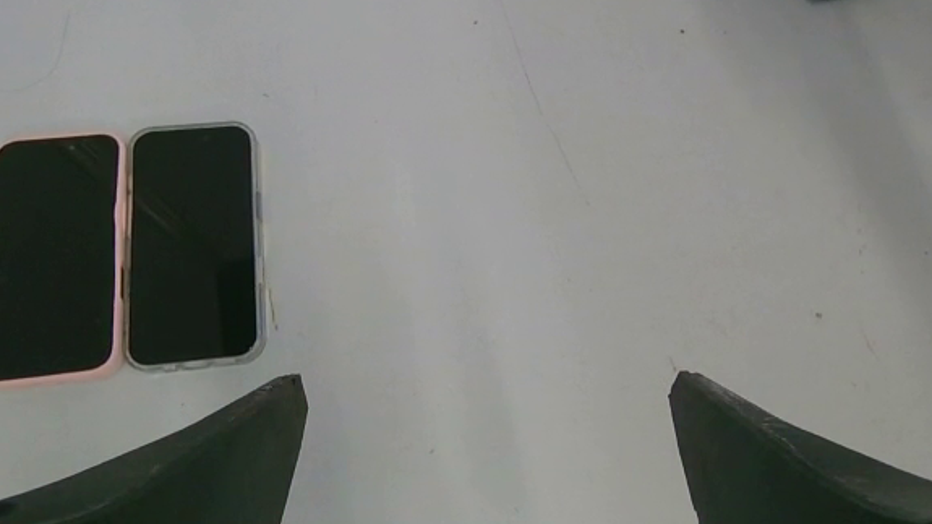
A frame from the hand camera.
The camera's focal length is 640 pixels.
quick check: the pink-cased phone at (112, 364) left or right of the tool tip left
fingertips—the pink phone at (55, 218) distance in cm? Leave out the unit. 33.4
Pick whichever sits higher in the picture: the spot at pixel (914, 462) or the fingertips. the fingertips
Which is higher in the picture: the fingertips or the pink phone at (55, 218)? the pink phone at (55, 218)
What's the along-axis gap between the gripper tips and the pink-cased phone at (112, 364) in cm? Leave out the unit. 11.1
